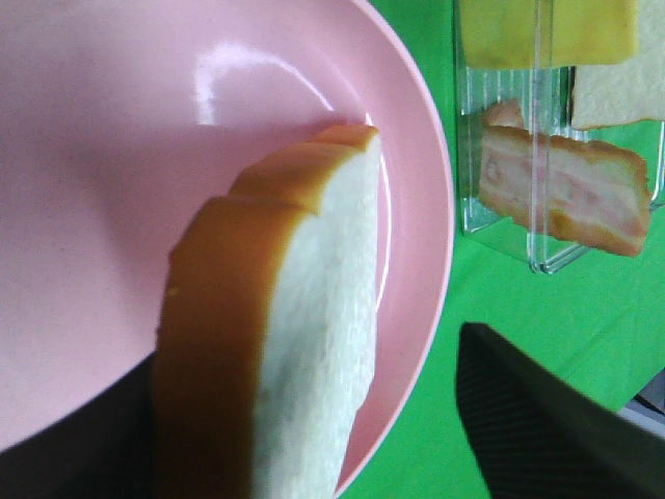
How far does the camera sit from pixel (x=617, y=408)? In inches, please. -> 18.2 in
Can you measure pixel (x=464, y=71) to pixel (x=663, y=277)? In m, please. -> 0.347 m
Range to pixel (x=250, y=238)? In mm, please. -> 77 mm
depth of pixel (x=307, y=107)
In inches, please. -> 7.1 in
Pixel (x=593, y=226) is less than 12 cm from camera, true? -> Nope
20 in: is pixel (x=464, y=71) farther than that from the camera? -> Nope
